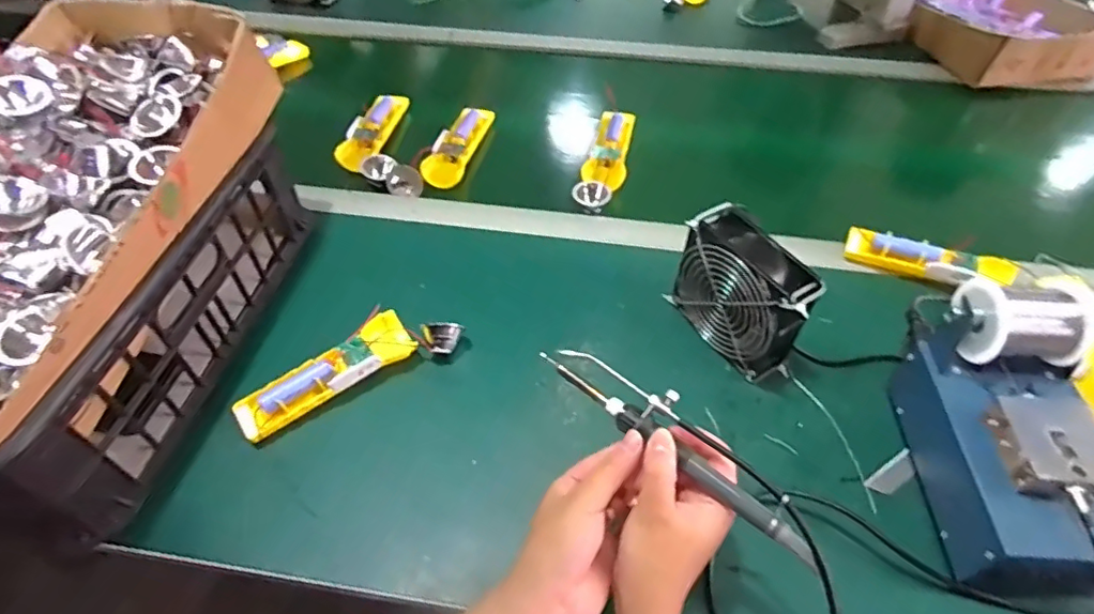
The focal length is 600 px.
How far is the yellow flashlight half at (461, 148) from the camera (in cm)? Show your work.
Edge pixels: (475, 108), (432, 187)
Real size across the line of sight ~ 12.0 cm
Apparent size = sqrt((475 - 432)**2 + (187 - 108)**2) = 90 px
Distance from the camera = focal length * real size / apparent size = 600 * 12.0 / 90 = 80.0 cm
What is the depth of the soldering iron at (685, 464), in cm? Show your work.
Edge pixels: (541, 352), (814, 560)
Real size across the line of sight ~ 22.3 cm
Apparent size = sqrt((814 - 541)**2 + (560 - 352)**2) = 343 px
Distance from the camera = focal length * real size / apparent size = 600 * 22.3 / 343 = 39.0 cm
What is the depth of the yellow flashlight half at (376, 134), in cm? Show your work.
Edge pixels: (398, 95), (347, 171)
Real size across the line of sight ~ 12.4 cm
Apparent size = sqrt((398 - 347)**2 + (171 - 95)**2) = 92 px
Distance from the camera = focal length * real size / apparent size = 600 * 12.4 / 92 = 80.9 cm
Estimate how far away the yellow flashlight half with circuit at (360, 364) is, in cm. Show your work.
Edge pixels: (238, 426), (458, 323)
Real size across the line of sight ~ 22.9 cm
Apparent size = sqrt((458 - 238)**2 + (426 - 323)**2) = 243 px
Distance from the camera = focal length * real size / apparent size = 600 * 22.9 / 243 = 56.5 cm
